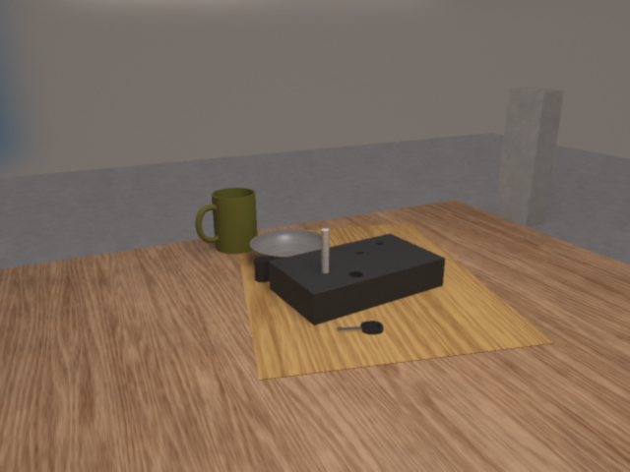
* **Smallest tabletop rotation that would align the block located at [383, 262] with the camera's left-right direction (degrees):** 31°
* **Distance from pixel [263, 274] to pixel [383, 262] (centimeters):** 17.6 centimetres
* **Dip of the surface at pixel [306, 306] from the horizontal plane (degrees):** 90°
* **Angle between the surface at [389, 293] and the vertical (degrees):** 0°
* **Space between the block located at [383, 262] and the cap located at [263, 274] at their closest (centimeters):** 2.3 centimetres
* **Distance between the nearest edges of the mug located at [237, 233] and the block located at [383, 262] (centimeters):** 14.8 centimetres
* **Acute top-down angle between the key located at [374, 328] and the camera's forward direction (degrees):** 84°
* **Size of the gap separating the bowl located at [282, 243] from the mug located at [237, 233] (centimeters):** 1.8 centimetres
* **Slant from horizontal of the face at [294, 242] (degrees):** 41°
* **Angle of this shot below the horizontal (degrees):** 20°
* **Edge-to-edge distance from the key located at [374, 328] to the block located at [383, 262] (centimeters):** 2.3 centimetres
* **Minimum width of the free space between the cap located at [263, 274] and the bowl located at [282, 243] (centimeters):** 0.5 centimetres
